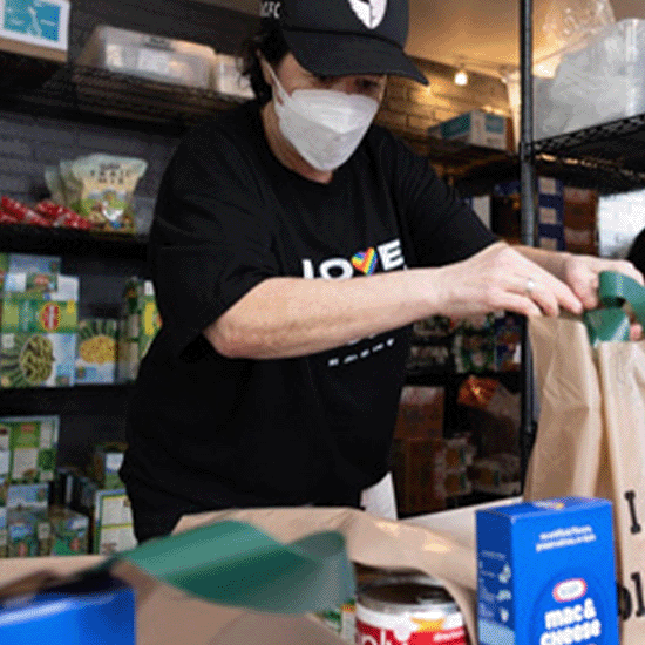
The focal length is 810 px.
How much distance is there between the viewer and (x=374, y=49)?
3.44 feet

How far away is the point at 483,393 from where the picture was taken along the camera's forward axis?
3.74 m

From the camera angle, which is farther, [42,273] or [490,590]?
[42,273]

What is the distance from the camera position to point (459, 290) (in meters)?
0.91

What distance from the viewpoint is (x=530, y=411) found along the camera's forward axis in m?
1.70

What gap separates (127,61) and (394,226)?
1804 mm

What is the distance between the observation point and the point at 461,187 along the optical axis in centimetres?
406

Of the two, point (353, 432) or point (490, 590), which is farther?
point (353, 432)

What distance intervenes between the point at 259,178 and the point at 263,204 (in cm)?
4

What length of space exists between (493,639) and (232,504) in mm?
660

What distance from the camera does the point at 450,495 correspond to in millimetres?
3585

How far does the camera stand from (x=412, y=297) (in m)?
0.92

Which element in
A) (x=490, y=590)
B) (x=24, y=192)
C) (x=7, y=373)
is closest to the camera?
(x=490, y=590)

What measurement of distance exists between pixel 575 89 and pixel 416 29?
86.5 inches

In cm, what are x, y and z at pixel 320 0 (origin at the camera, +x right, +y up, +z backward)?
(0, 41, -103)

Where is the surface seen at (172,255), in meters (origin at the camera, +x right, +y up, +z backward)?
(-0.18, 0.08, -0.98)

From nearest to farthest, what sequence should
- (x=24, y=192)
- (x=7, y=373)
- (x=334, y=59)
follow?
1. (x=334, y=59)
2. (x=7, y=373)
3. (x=24, y=192)

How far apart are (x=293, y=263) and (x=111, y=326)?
5.93 feet

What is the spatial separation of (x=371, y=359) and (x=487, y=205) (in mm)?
2551

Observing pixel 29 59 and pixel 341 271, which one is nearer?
pixel 341 271

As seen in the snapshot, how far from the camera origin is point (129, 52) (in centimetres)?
274

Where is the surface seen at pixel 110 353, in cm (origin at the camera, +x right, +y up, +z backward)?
(-72, -11, -280)

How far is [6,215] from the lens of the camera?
259cm
